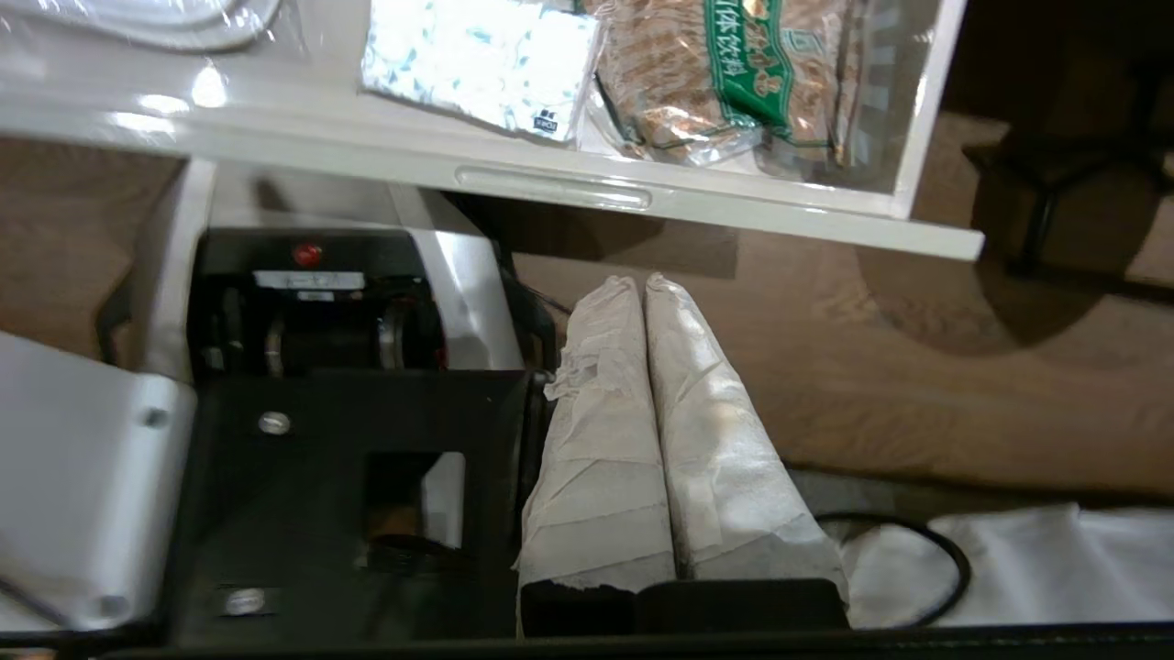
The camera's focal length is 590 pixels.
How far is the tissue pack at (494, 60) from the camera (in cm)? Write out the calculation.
Physical size ≈ 18.7 cm
Opposite edges: (368, 33), (588, 81)
Size in the image = √((588 - 368)² + (81 - 33)²) = 225 px
Distance from the camera = focal length · physical size / size in the image = 590 · 18.7 / 225 = 49.0 cm
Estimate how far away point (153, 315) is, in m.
0.727
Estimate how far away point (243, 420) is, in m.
0.330
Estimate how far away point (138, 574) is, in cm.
29.9
